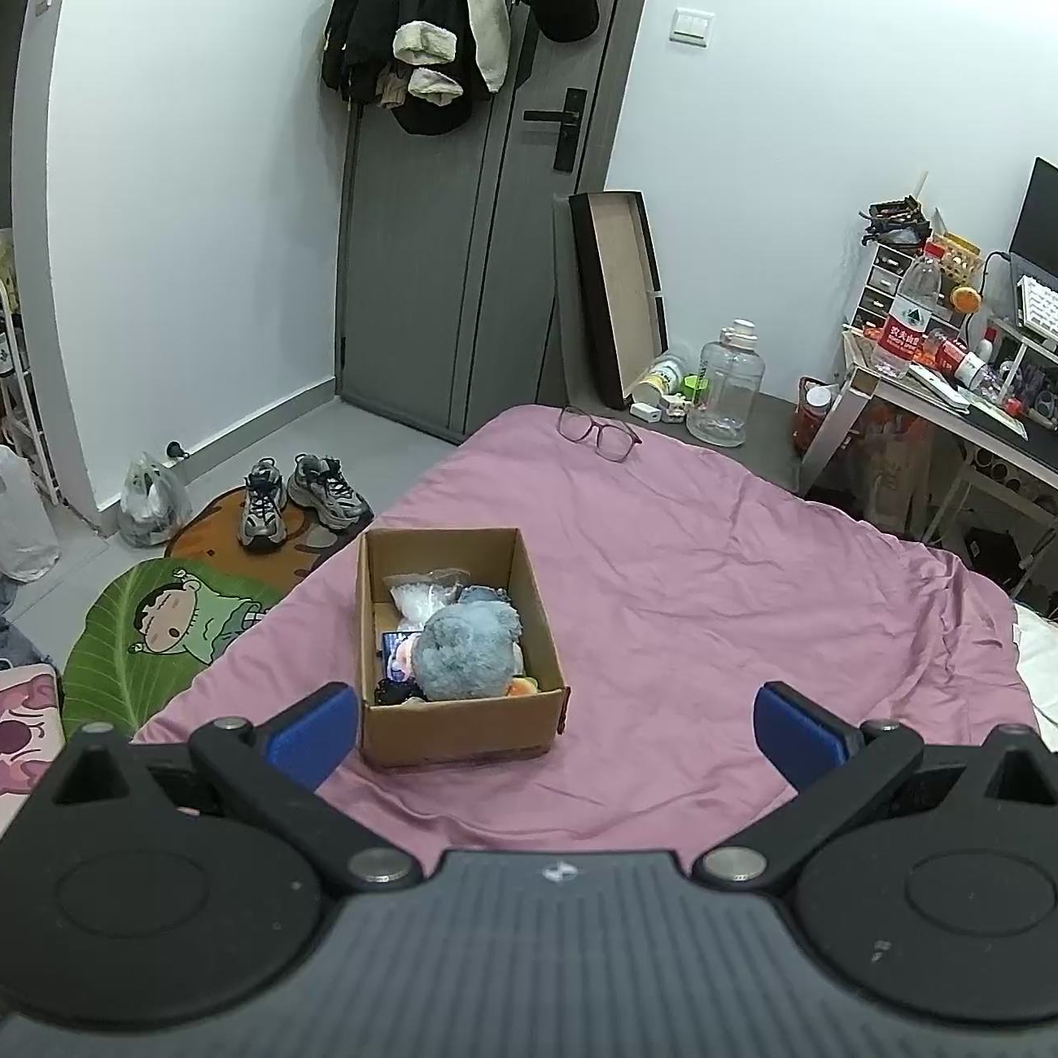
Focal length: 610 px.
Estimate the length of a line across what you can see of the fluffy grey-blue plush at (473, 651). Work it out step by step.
Real size ≈ 8.6 cm
Opposite edges: (413, 651), (513, 651)
Apparent size = 513 − 413 = 100 px
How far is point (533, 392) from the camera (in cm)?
162.7
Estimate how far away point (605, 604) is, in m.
0.668
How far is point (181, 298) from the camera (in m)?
1.178
